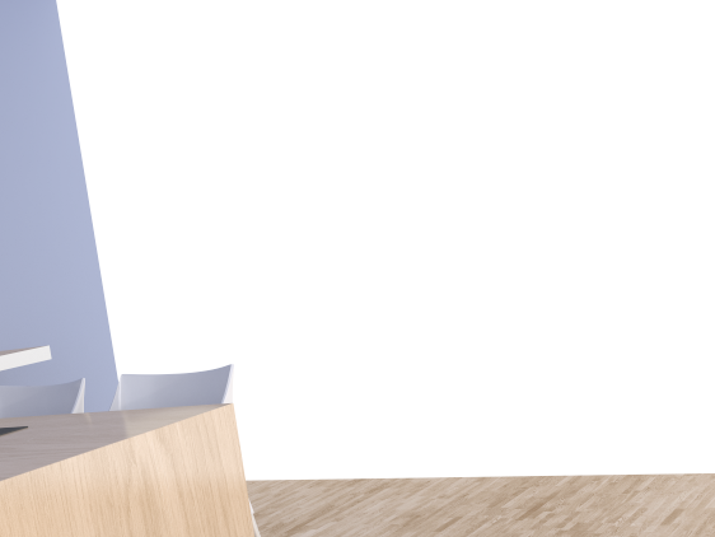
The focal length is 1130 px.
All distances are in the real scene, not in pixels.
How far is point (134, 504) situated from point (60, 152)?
352 centimetres

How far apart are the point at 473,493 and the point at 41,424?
82.6 inches

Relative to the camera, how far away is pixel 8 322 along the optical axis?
529 cm

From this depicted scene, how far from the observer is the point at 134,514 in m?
2.55

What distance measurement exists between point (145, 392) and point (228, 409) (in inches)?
23.5

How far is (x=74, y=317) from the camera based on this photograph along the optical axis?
18.6 feet

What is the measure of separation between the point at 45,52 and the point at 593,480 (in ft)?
11.2

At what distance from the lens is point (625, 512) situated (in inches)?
158

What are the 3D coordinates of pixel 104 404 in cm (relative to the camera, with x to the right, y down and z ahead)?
(-132, 71, 578)

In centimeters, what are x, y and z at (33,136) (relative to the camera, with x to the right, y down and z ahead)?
(-163, -66, 558)

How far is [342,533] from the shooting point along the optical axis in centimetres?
425

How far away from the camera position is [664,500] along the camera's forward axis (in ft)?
13.5

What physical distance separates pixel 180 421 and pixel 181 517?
0.75 ft

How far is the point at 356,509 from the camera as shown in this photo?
4.61 meters

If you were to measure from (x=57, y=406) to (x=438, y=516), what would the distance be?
5.06 ft

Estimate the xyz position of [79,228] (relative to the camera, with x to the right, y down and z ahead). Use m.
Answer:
(-1.45, -0.21, 5.78)

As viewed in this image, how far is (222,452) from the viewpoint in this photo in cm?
286

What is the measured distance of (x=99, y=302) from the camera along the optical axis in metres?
5.84
